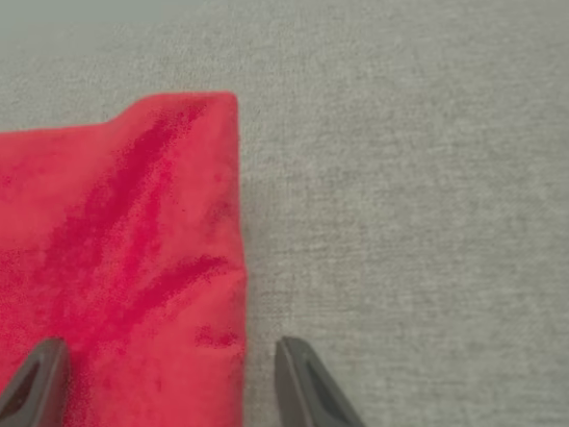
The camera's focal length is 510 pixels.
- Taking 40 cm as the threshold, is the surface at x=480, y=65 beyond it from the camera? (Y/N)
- N
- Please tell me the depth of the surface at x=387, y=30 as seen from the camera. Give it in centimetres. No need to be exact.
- around 21 cm
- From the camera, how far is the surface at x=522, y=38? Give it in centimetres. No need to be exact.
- around 20 cm
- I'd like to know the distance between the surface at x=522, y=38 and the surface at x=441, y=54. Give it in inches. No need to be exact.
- around 1 in
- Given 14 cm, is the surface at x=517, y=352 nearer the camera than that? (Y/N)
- Y
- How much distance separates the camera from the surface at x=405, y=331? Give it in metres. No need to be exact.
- around 0.11 m
